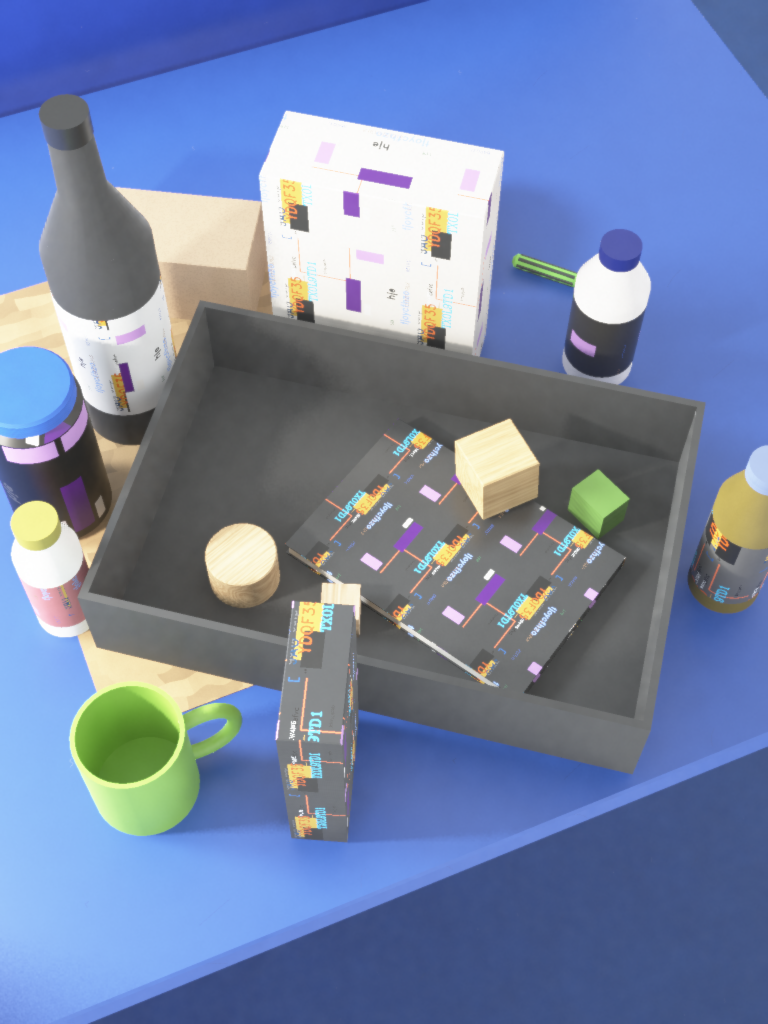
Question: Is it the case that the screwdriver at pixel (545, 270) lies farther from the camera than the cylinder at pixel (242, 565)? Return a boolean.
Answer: true

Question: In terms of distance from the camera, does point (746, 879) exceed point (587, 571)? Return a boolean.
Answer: true

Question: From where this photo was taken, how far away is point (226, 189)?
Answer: 1237 millimetres

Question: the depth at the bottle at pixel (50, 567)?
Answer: 935 millimetres

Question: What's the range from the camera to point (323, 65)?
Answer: 1318 millimetres

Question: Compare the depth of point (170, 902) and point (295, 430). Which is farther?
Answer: point (295, 430)

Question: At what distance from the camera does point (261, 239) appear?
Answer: 1151 millimetres

